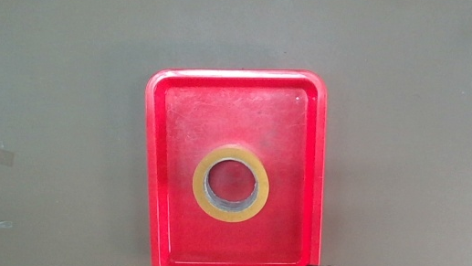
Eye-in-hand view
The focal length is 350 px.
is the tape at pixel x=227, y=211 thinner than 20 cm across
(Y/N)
Y

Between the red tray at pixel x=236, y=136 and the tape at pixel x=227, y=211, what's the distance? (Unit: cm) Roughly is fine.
~12 cm

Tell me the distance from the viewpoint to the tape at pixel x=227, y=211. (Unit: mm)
~519 mm

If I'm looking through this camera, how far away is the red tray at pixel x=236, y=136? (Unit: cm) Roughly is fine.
~55 cm

